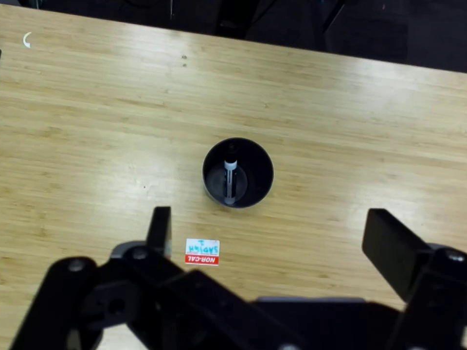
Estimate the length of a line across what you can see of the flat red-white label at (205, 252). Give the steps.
Physical size ≈ 5.2 cm
Edges: (185, 251), (219, 253)
Apparent size = √((219 - 185)² + (253 - 251)²) = 34 px
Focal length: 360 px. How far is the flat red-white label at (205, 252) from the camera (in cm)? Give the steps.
Distance = focal length × physical size / apparent size = 360 × 5.2 / 34 = 55.1 cm
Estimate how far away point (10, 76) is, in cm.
56.2
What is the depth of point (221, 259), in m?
0.548
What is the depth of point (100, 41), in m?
0.577
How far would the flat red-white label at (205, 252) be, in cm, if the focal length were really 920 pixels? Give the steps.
Distance = focal length × physical size / apparent size = 920 × 5.2 / 34 = 140.7 cm
